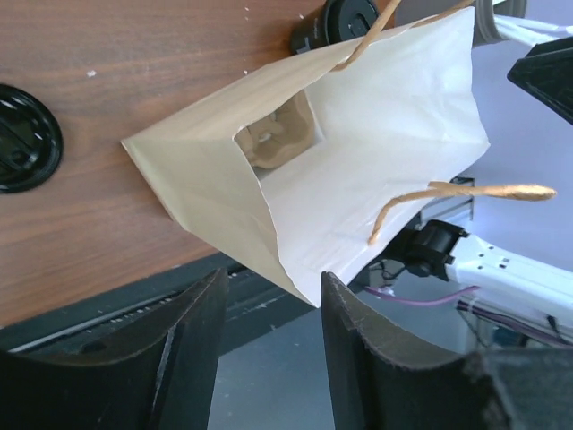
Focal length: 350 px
the paper bag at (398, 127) axial distance ahead of gripper - 20.2 cm
the paper bag horizontal side vs hand - right
